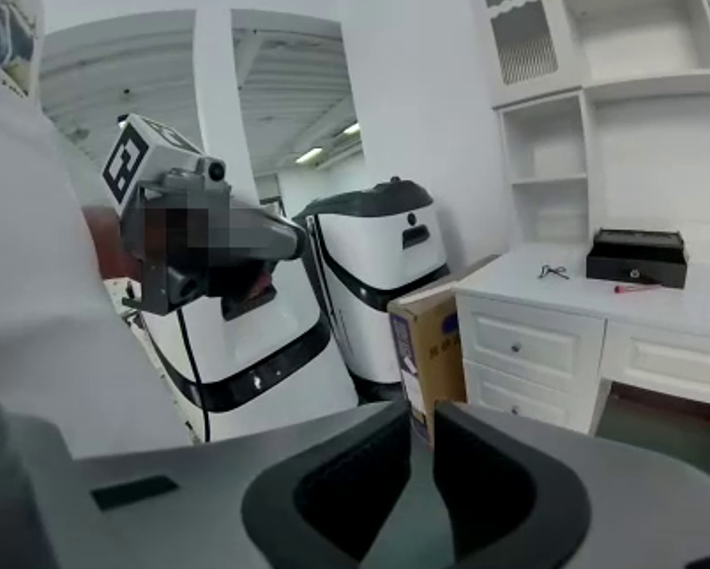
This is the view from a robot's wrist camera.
Question: does pixel (x=410, y=237) sit further than 200cm away from the lens
a. Yes b. No
Answer: b. No

Question: Which is closer to the camera if you compare pixel (x=509, y=313) and pixel (x=329, y=235)?
a. pixel (x=509, y=313) b. pixel (x=329, y=235)
Answer: a. pixel (x=509, y=313)

Question: how far is it pixel (x=329, y=235) to pixel (x=410, y=237)
a. 62.9cm b. 33.5cm
Answer: b. 33.5cm

Question: Give the depth of pixel (x=642, y=225) relative to the camera.
a. 57.3cm b. 13.9cm c. 116.3cm d. 28.2cm
Answer: a. 57.3cm

